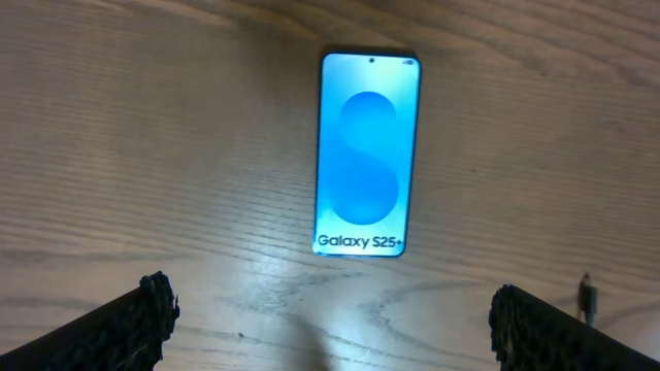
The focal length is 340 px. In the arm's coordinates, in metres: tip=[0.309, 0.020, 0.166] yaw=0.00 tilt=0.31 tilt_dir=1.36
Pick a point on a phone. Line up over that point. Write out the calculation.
Phone: at (369, 78)
Going straight down, the gripper lands at: (317, 196)
Error right in the image ≈ 0.038 m
Error up in the image ≈ 0.089 m
Image right, in the arm's axes = (cos(yaw), sin(yaw)) = (cos(0.00), sin(0.00)) = (1.000, 0.000)
Image up, in the arm's axes = (-sin(yaw), cos(yaw)) = (0.000, 1.000)
Move = error right × image right + error up × image up = 0.038 × (1.000, 0.000) + 0.089 × (0.000, 1.000) = (0.038, 0.089) m
New position = tip + move = (0.309, 0.020) + (0.038, 0.089) = (0.347, 0.109) m
Distance to move = √(0.038² + 0.089²) = 0.097 m
Lined up to begin with (within 0.02 m)? 0.097 ≥ 0.02, so no
